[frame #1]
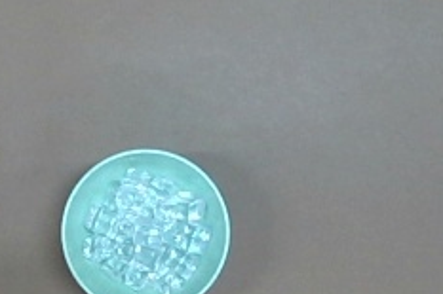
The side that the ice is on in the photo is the left.
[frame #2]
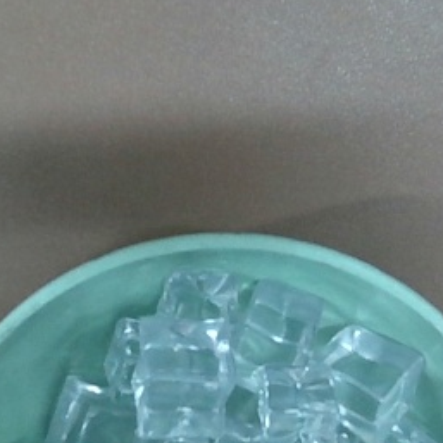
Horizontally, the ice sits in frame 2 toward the right.
